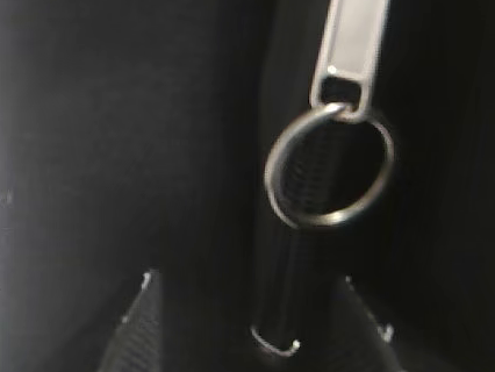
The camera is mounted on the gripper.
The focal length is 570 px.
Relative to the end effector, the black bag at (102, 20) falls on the left.
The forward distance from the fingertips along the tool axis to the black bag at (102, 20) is 31 mm.
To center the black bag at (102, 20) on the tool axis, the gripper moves 32 mm to the left and 56 mm up.
